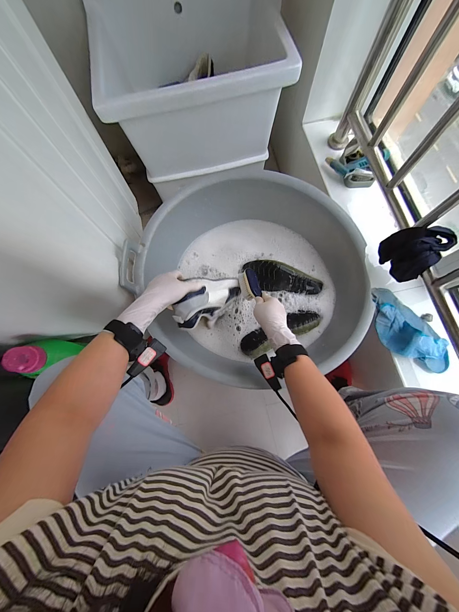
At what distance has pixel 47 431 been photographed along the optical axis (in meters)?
0.25

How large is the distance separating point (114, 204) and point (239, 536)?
665mm

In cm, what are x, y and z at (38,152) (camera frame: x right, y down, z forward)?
(-27.0, -21.7, 32.0)

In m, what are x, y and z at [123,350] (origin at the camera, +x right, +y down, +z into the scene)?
(-0.160, 0.067, 0.343)

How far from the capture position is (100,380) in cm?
31.2

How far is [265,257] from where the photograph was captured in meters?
0.68

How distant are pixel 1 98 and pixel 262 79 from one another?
0.50 meters

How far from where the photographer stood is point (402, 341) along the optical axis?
522mm

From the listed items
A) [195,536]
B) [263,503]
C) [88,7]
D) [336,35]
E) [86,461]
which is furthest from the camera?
[88,7]

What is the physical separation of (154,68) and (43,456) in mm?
1047

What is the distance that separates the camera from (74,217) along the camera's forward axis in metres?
0.39

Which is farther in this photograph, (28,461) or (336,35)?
(336,35)

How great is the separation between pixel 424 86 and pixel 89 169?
104.5 centimetres

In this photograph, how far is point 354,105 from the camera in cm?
58.9

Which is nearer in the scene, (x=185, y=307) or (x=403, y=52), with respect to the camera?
(x=185, y=307)

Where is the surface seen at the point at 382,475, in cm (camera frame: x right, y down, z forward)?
(17.9, 19.8, 26.5)

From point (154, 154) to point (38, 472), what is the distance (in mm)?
778

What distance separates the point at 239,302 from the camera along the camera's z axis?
645mm

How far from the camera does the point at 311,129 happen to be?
0.71 meters

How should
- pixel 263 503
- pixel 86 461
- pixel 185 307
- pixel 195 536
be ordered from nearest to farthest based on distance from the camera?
pixel 195 536 < pixel 263 503 < pixel 86 461 < pixel 185 307

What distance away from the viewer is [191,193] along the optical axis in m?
0.58

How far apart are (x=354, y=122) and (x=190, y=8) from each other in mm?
579

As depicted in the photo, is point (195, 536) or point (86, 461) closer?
point (195, 536)
